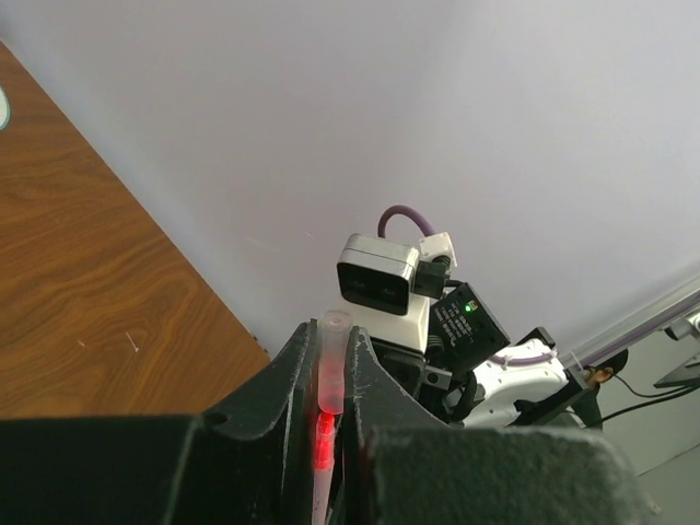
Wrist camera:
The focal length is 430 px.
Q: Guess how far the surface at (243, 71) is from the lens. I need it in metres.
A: 0.655m
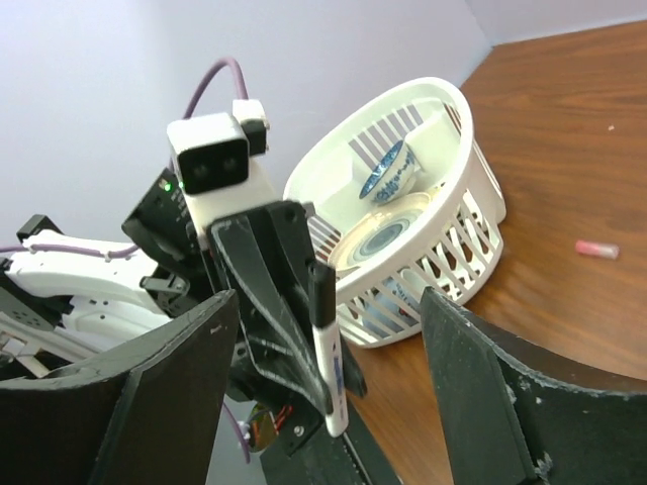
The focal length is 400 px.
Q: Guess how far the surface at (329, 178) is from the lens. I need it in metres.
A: 0.745m
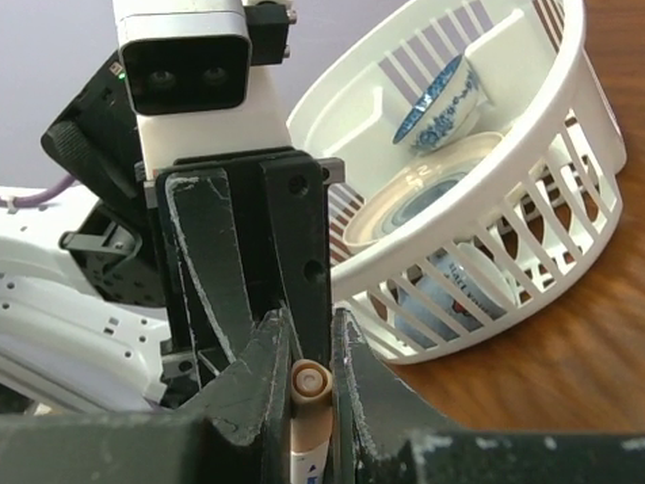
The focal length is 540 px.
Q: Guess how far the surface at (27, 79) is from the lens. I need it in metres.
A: 0.637m
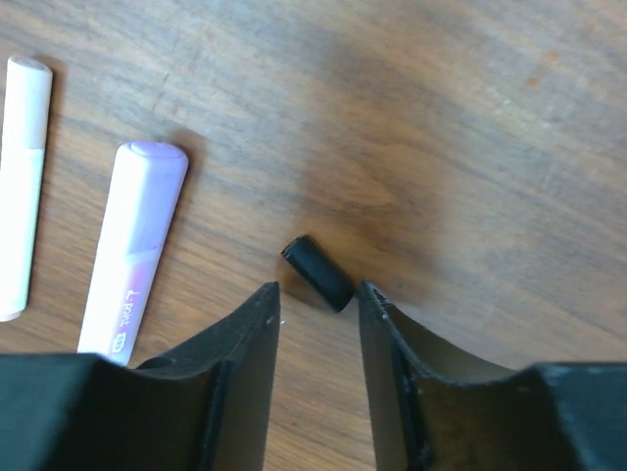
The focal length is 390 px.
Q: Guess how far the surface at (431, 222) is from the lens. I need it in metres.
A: 0.136m
